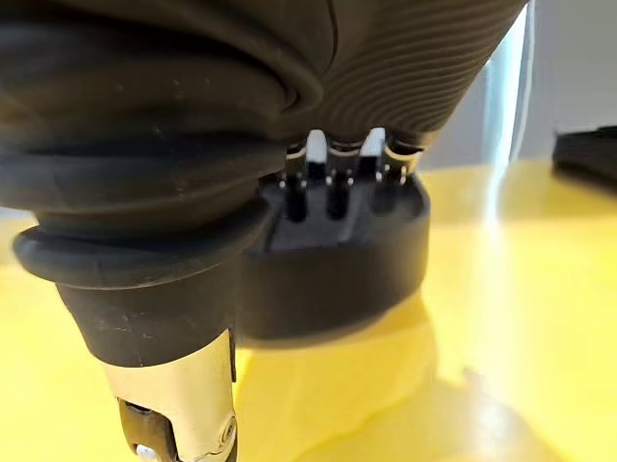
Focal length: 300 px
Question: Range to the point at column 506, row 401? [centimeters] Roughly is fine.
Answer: 10cm

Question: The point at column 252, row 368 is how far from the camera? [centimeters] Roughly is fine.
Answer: 13cm

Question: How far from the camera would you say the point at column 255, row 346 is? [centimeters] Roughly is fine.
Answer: 14cm

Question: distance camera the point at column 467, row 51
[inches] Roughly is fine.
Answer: 3in

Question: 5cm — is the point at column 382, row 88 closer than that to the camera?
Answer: no

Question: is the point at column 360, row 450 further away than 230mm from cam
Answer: no

